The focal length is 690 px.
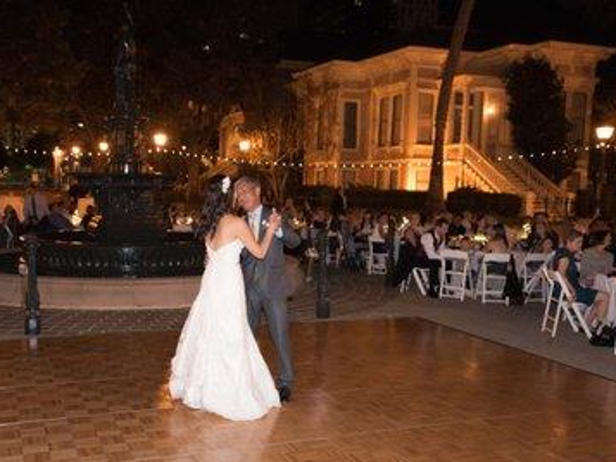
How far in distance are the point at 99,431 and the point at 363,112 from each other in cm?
2992

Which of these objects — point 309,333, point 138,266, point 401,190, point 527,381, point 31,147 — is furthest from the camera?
point 31,147

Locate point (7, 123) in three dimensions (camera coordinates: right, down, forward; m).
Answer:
(-13.68, -4.92, 30.88)

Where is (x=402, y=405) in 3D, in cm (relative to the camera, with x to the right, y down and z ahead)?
(85, 158, 635)

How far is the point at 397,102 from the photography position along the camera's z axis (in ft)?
104

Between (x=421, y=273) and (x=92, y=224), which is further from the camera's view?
(x=92, y=224)

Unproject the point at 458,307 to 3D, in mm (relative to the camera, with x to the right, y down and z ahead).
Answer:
(2449, 1258, 11553)

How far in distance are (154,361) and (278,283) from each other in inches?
86.4

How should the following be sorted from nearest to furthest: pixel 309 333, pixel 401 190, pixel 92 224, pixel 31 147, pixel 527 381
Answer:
pixel 527 381 → pixel 309 333 → pixel 92 224 → pixel 401 190 → pixel 31 147

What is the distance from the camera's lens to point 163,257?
11.8m

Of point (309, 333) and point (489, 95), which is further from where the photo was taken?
point (489, 95)

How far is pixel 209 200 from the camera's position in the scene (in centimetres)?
600

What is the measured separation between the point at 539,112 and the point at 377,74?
26.7 ft

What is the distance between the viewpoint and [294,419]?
584cm

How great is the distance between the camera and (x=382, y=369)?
7542 millimetres

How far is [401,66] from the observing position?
102 ft

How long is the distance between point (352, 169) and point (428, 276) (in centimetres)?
2166

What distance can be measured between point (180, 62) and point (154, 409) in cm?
2658

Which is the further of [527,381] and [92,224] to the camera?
[92,224]

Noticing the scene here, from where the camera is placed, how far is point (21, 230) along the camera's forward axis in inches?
641

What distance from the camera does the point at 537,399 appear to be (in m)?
6.75

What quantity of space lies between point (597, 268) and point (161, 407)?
6.47 metres

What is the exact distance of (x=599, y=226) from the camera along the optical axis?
462 inches
